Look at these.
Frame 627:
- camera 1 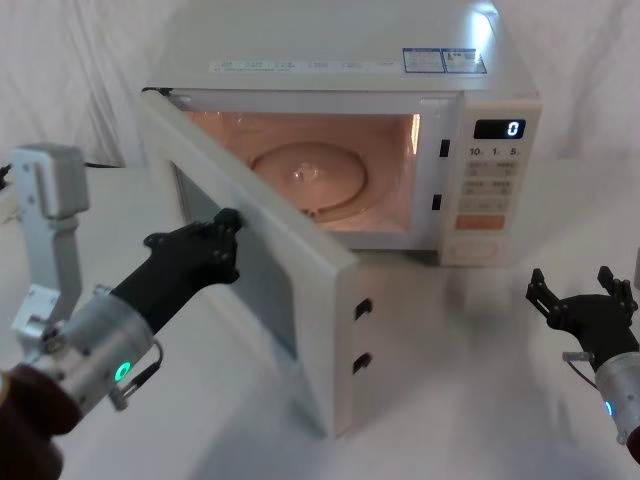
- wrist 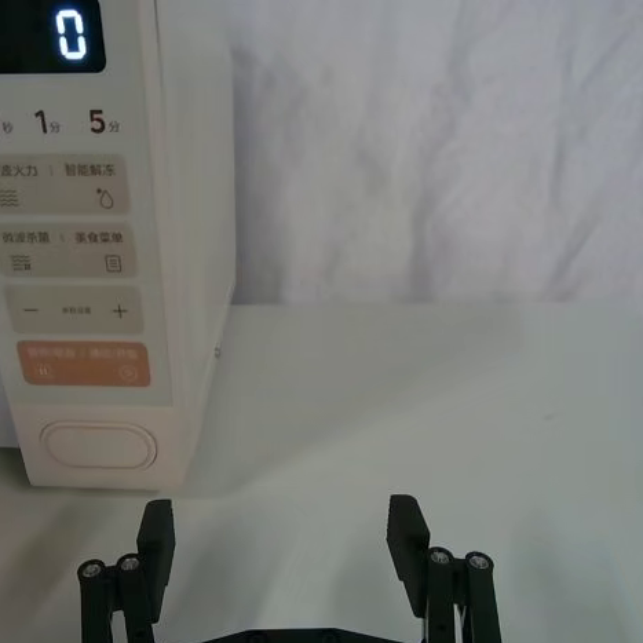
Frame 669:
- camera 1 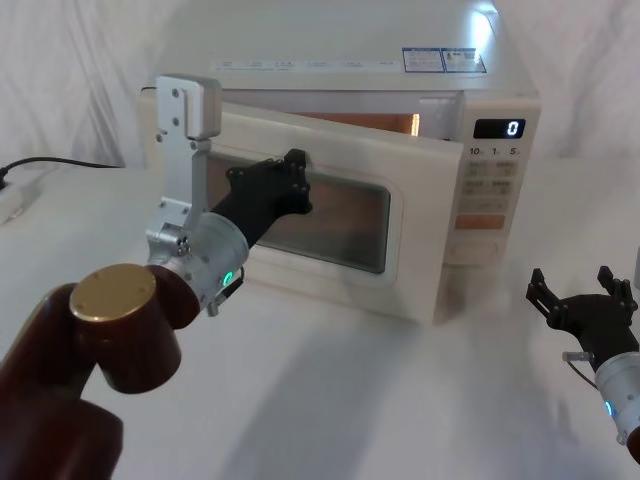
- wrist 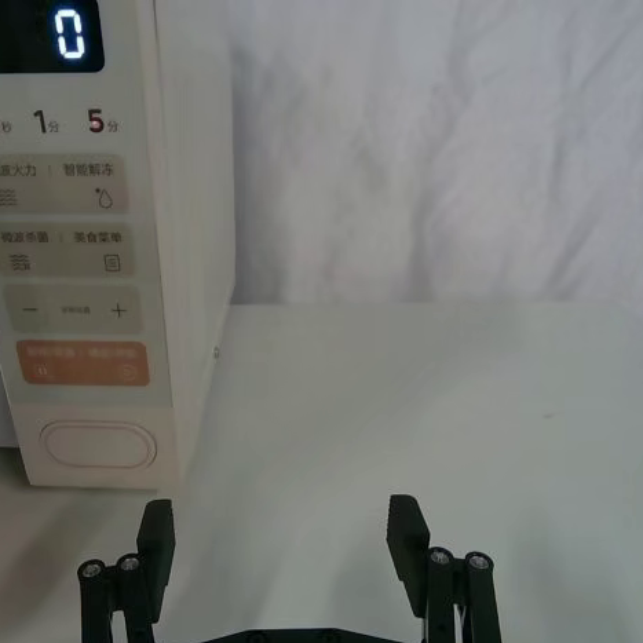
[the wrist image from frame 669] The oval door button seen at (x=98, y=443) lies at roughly 26.4 cm from the camera.
